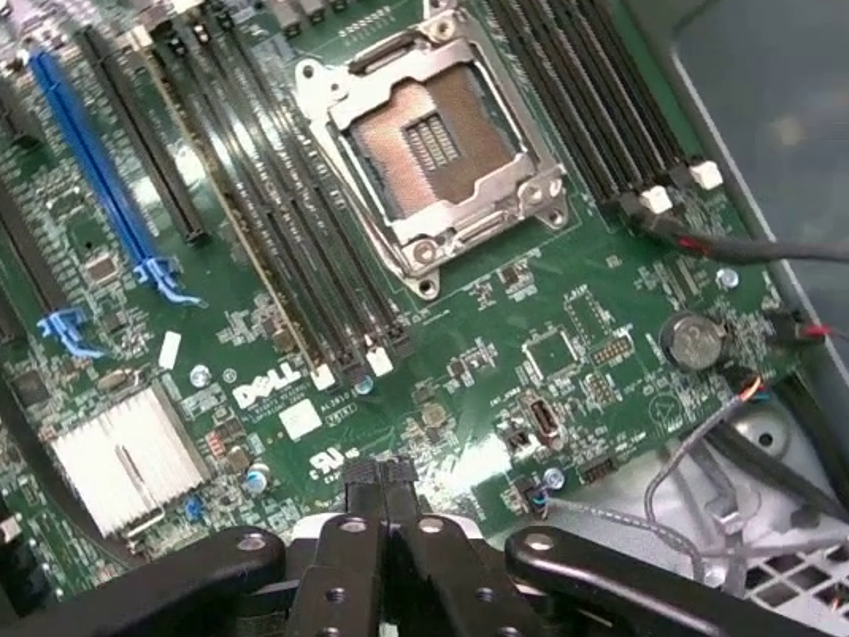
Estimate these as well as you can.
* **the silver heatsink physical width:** 4.6 centimeters.
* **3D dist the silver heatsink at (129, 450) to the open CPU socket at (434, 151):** 16.1 centimeters.
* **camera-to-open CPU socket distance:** 23.9 centimeters.
